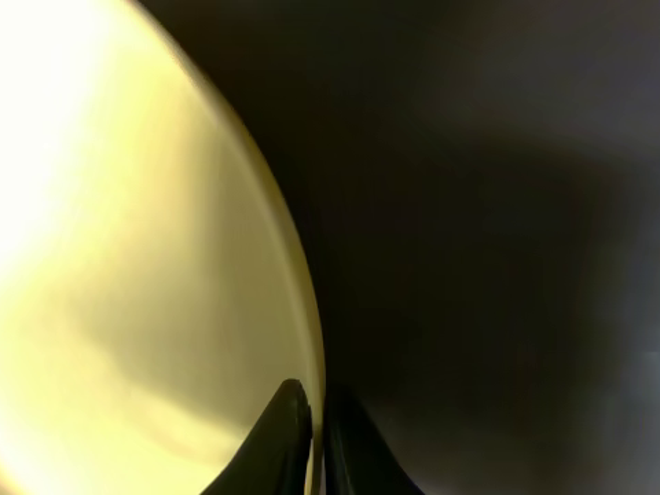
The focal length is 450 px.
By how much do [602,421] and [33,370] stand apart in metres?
0.137

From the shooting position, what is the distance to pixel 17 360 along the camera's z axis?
12.2cm

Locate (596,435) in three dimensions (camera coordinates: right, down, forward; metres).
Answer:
(0.046, 0.033, 0.079)

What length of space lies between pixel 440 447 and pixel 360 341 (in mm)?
27

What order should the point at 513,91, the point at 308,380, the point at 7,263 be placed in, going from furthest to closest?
the point at 7,263
the point at 308,380
the point at 513,91

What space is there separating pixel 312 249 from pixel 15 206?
0.265 ft

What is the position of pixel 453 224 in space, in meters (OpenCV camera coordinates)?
(0.022, -0.004, 0.082)

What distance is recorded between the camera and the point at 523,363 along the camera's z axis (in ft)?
0.267

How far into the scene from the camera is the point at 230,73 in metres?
0.096

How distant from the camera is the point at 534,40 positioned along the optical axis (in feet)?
0.227

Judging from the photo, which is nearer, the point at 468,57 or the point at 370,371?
the point at 468,57

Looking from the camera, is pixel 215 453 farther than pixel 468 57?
Yes

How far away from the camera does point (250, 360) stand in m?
0.099

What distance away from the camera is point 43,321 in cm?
11.6

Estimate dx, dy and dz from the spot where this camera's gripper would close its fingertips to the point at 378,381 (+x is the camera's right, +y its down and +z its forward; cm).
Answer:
(1.6, -0.5, 0.2)

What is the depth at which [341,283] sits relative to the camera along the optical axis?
0.095 m

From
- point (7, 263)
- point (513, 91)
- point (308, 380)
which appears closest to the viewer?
point (513, 91)

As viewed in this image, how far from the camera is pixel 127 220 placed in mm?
104

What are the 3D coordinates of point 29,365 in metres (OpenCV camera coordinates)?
(-0.084, 0.033, 0.121)

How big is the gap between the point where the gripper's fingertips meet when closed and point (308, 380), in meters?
0.006

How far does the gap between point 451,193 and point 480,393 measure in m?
0.039

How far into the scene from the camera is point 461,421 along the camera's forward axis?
3.55 inches

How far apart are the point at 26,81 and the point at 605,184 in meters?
0.124

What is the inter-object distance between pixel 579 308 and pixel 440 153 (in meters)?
0.035

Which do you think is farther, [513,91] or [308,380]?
[308,380]

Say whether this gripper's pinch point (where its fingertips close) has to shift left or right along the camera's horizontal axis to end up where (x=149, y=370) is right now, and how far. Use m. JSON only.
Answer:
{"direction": "left", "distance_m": 0.039}

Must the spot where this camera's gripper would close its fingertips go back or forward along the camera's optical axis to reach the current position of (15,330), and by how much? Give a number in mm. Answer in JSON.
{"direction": "forward", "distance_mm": 25}
